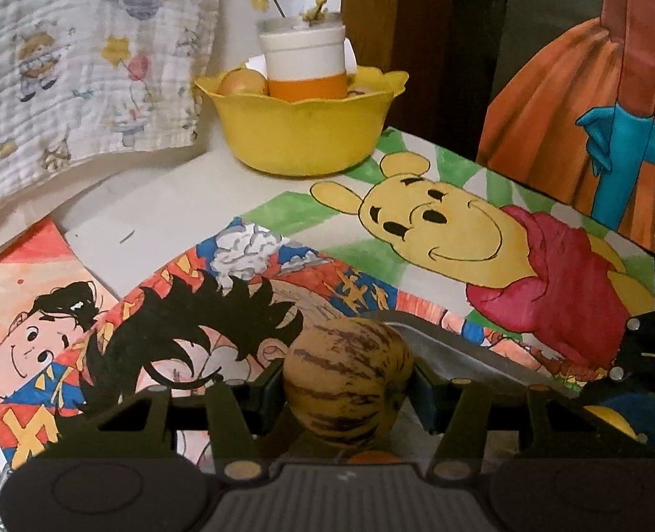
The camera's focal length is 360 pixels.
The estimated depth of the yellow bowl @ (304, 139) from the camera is 12.1 inches.
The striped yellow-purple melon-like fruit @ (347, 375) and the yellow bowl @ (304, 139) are 9.5 inches apart.
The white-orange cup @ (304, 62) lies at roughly 11.4 inches from the camera.
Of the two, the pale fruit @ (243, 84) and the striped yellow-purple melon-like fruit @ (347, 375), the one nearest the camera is the striped yellow-purple melon-like fruit.
